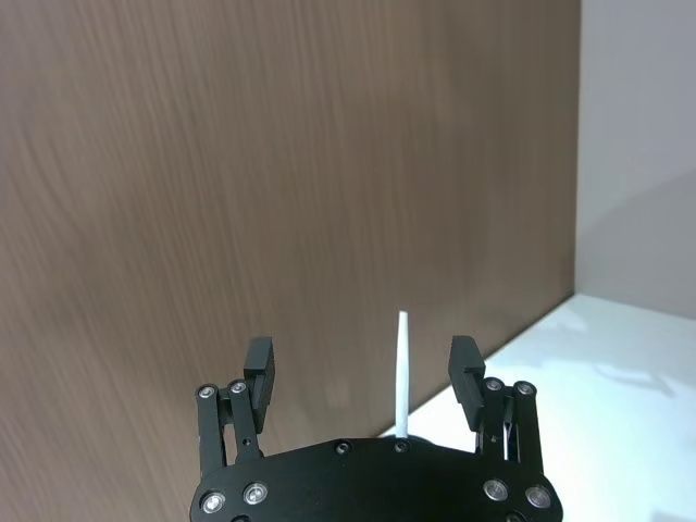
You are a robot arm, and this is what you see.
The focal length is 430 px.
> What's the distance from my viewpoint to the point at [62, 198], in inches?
10.4 inches
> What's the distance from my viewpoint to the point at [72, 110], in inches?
10.2 inches
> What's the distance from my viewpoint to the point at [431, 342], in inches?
20.6 inches
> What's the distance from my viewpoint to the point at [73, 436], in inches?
11.5 inches
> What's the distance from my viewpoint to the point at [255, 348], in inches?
6.6 inches
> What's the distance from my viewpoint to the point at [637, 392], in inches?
19.7 inches
